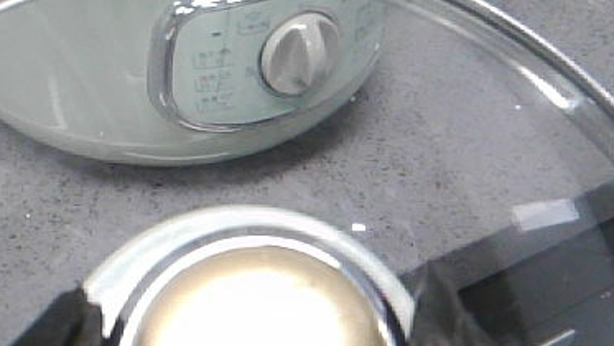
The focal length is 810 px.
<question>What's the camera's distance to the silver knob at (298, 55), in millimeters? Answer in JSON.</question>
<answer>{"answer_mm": 346}</answer>
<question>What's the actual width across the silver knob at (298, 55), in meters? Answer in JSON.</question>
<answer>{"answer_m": 0.04}</answer>
